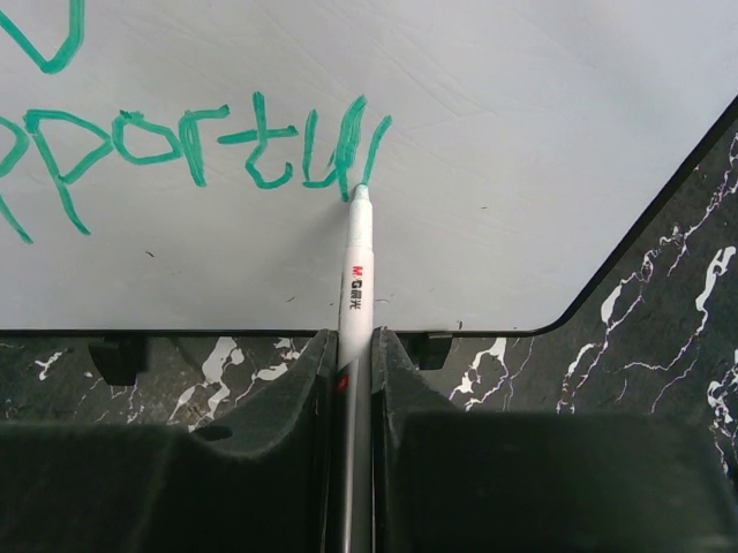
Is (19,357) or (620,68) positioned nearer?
(620,68)

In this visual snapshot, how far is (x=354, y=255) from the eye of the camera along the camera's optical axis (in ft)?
0.49

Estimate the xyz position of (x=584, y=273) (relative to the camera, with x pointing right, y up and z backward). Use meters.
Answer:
(0.100, 0.001, -0.229)

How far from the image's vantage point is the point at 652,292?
320mm

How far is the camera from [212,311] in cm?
23.1

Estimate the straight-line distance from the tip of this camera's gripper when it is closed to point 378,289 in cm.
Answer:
8.1

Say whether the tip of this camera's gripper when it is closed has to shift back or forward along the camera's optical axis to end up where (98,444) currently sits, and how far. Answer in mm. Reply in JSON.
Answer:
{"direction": "back", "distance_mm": 112}

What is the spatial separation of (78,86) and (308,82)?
0.209 ft

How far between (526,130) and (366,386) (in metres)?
0.10

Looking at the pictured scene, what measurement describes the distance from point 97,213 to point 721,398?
38.0 centimetres

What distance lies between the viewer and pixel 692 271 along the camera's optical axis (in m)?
0.33

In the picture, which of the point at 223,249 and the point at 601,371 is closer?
the point at 223,249

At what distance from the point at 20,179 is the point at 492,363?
0.24 metres

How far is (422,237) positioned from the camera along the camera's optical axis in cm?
20.3

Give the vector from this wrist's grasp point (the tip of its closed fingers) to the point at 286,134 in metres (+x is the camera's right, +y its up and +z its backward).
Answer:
(-0.022, 0.064, -0.010)

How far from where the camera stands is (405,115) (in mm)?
156

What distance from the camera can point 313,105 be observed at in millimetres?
151

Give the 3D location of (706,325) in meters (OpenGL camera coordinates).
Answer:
(0.227, -0.033, -0.327)

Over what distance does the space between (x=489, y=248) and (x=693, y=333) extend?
20.8 cm

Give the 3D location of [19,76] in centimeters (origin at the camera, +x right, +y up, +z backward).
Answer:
(-9.5, 5.4, -13.7)

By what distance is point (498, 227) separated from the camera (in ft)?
0.66

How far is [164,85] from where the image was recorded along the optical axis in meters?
0.14

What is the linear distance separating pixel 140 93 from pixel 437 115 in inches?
3.46

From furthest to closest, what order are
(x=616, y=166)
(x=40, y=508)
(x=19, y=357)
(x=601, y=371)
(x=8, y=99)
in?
(x=601, y=371), (x=19, y=357), (x=616, y=166), (x=8, y=99), (x=40, y=508)

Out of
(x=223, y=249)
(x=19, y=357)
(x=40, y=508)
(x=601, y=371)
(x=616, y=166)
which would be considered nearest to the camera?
(x=40, y=508)

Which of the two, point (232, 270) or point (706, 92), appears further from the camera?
point (232, 270)

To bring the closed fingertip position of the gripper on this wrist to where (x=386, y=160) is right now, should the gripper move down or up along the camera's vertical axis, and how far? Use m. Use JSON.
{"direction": "up", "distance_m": 0.059}
